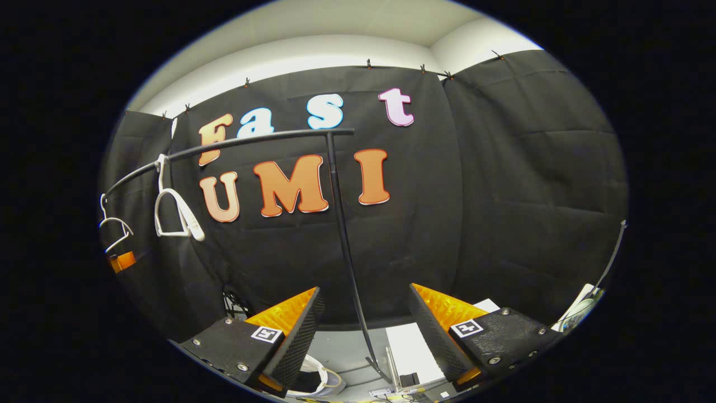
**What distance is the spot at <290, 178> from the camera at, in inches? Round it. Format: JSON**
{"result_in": 36}

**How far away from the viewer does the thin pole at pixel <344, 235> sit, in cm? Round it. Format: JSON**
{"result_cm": 44}

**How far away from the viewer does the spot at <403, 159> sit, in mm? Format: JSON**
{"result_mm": 1002}

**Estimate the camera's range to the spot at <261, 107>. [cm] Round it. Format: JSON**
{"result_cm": 86}

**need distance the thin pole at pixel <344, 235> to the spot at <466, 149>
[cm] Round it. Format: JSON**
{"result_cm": 115}

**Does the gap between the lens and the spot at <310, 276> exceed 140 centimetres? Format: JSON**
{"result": false}

